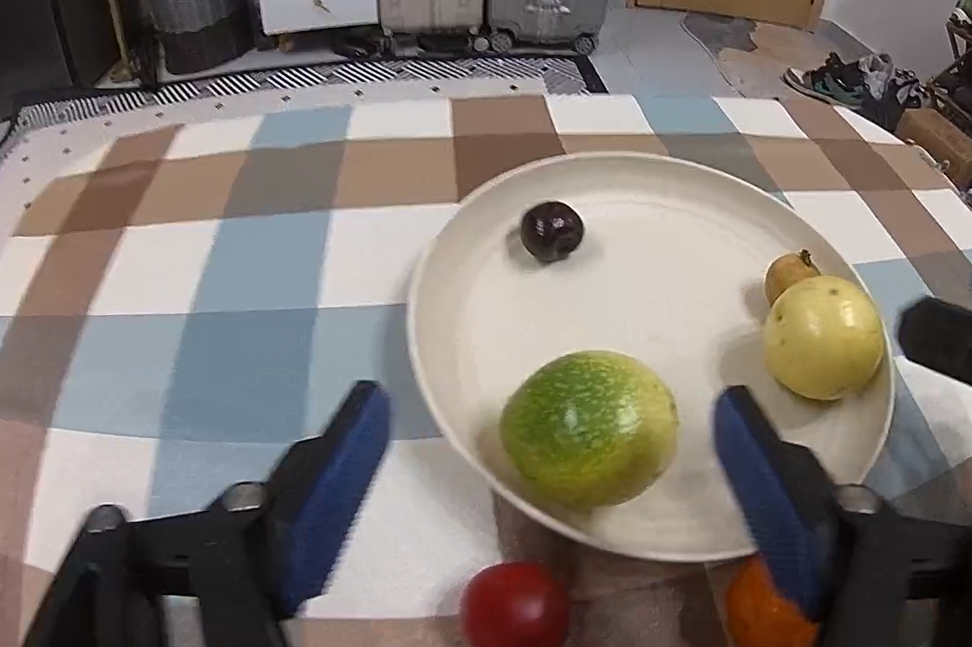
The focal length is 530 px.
Which is wider when you consider the real objects, the mottled green fruit at (x=588, y=430) or the red fruit at (x=514, y=612)?
1. the mottled green fruit
2. the red fruit
1
The red fruit at (x=514, y=612) doesn't move. Which way, right or left, does the pale yellow fruit at (x=822, y=336) need to travel in the image to reach it?
1. right
2. left
2
Which direction, right or left, gets the orange fruit at (x=770, y=616) over to the white plate at (x=427, y=312)?
1. left
2. right
1
Considering only the image's vertical axis, to reach the white plate at (x=427, y=312), which way does the red fruit at (x=514, y=612) need to move?
1. up
2. down
1
